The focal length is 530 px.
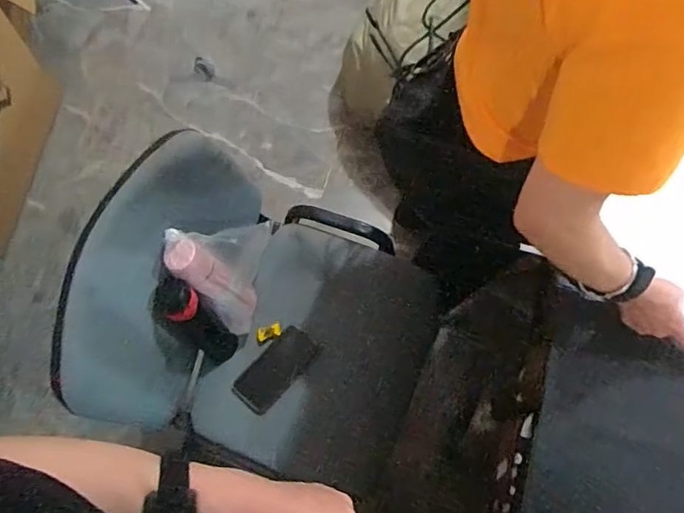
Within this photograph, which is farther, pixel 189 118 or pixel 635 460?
pixel 189 118

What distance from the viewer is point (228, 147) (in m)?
1.630

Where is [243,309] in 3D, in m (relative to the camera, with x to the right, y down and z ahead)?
(-0.192, 0.102, 1.018)

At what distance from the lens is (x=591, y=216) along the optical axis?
0.527m

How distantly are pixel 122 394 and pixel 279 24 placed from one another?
66.27 inches

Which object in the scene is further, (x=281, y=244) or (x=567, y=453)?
(x=281, y=244)

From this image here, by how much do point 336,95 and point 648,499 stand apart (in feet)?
5.057

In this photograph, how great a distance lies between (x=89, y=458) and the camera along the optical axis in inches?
14.00

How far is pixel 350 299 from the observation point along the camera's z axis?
1.053m

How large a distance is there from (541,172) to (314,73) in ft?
4.801

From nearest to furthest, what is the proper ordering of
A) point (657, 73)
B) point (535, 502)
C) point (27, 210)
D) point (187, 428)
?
point (657, 73) < point (535, 502) < point (187, 428) < point (27, 210)

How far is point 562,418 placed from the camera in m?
0.683

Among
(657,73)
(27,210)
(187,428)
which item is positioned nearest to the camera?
(657,73)

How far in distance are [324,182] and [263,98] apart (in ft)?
1.296

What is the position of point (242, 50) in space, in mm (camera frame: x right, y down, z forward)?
(-347, -714, 1823)

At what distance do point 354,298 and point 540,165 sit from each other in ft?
1.944

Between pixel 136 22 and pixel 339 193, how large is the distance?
1.052 meters

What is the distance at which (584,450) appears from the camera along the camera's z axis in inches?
26.74

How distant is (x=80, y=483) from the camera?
1.124 ft

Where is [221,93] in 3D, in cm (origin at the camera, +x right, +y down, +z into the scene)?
(-42.1, -56.7, 181.6)

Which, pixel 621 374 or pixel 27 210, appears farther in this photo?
pixel 27 210

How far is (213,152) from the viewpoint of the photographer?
0.873 meters

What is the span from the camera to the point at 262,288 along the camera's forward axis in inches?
41.51
